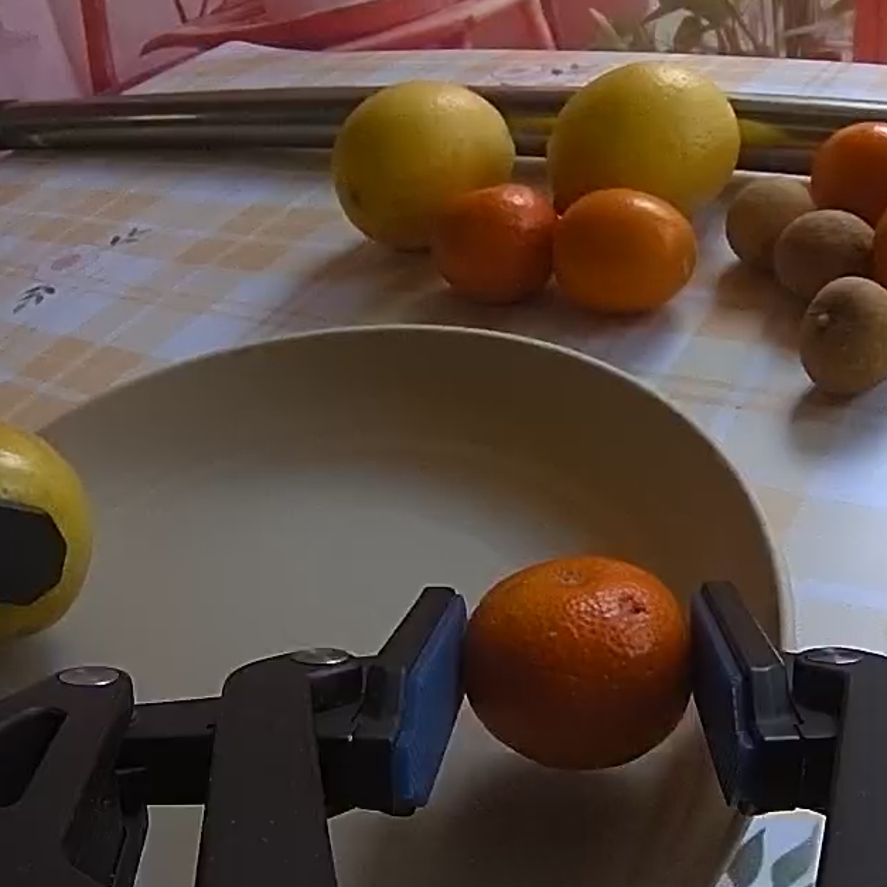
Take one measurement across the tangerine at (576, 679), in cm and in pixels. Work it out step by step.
Actual span ≈ 2.8 cm
Opposite edges: (576, 556), (576, 768)
Apparent span = 768 - 556 = 212 px
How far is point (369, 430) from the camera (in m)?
0.25
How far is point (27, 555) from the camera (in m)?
0.17
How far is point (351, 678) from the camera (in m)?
0.10
